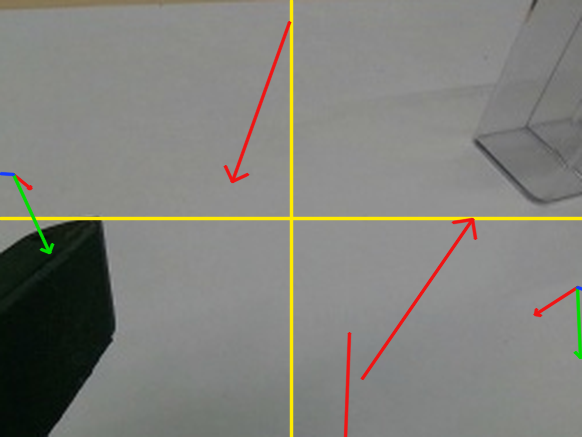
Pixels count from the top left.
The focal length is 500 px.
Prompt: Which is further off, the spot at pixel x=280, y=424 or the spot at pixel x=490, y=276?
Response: The spot at pixel x=490, y=276

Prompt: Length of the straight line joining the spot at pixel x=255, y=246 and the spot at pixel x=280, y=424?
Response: 76 millimetres

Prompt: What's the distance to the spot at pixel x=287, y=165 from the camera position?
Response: 252 millimetres

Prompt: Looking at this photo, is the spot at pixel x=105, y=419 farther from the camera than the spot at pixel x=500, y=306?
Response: No

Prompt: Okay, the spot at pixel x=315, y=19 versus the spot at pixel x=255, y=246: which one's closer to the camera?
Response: The spot at pixel x=255, y=246

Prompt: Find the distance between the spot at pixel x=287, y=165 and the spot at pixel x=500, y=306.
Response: 119 millimetres

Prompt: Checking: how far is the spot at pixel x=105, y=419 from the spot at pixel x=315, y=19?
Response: 308 millimetres

